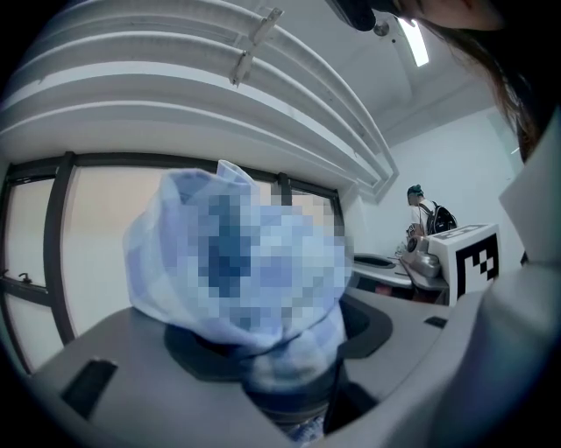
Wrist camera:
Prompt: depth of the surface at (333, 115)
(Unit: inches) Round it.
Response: 30 in

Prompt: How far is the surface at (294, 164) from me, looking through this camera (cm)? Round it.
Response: 103 cm

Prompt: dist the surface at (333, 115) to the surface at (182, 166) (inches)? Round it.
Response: 43 in

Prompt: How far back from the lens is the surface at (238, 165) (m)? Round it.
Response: 0.94 m

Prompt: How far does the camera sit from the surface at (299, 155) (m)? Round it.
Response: 0.93 m

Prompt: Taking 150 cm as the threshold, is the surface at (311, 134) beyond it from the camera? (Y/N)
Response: N

